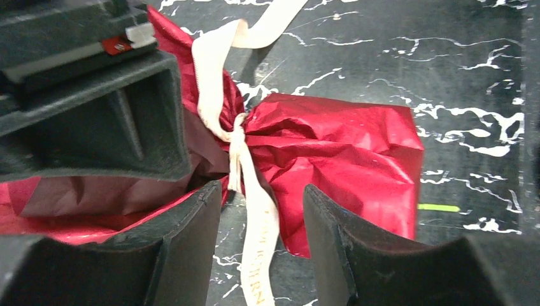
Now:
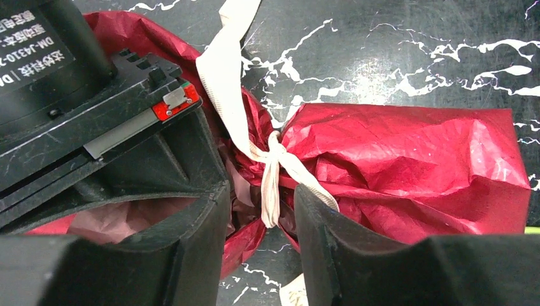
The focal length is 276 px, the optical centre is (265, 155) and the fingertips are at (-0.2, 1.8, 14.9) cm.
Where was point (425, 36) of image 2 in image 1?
[411, 94]
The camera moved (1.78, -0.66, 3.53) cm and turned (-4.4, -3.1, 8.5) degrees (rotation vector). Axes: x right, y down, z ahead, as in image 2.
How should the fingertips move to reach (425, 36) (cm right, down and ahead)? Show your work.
Same point in image 1: (411, 94)
Lens distortion: small
Without the rotation = (411, 94) rotated by (4.4, 3.1, -8.5) degrees = (421, 46)
Shift in y = 46 - 36 = 10 px
Pixels from centre = 46 - 155 = -109 px
Depth = (focal length · move down - pixels from centre · move ahead) / shift = (276 · (-0.66) - (-109) · 3.53) / 10 = (-182.16 - (-384.77)) / 10 = 202.61 / 10 = 20.3 cm
Right of the camera ≈ 11.9 cm
Down from the camera ≈ -8.9 cm
Offset = (right, down, depth) - fingertips = (11.9, -8.9, 20.3) - (-0.2, 1.8, 14.9) = (12.1, -10.7, 5.4) cm
Between the fingers? no
